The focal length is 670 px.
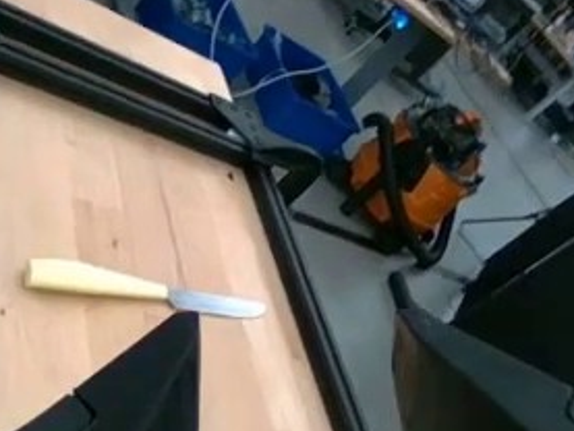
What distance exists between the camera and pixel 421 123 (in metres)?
2.76

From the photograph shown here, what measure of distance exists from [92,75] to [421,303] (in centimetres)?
232.1

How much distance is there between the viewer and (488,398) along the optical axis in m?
0.08

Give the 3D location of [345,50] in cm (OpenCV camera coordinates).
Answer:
(32.4, -94.8, 390.3)

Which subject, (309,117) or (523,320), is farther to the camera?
(309,117)

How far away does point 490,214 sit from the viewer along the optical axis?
3646 millimetres

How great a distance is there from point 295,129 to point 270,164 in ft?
7.21

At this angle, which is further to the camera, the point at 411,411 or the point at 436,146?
the point at 436,146

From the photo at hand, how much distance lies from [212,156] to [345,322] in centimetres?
169.9

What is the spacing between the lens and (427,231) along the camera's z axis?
295.8 cm

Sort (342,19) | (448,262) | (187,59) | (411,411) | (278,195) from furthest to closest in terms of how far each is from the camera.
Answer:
(342,19) > (448,262) > (187,59) > (278,195) > (411,411)

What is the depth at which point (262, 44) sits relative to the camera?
116.08 inches

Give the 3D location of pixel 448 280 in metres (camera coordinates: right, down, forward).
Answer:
(0.717, 0.294, 3.076)

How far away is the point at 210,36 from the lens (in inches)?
102.97

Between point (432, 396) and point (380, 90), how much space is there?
3800 millimetres

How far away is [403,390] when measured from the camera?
0.333 feet

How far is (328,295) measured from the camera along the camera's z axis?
231.2 centimetres

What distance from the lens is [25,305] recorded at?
1.288 feet

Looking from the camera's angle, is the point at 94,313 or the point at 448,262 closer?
the point at 94,313

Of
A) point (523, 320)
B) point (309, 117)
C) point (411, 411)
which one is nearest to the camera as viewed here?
point (411, 411)

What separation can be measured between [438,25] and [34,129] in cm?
247.1

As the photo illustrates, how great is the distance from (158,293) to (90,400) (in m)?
0.41

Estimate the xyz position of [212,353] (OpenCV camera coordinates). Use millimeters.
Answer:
(-55, 99, 479)
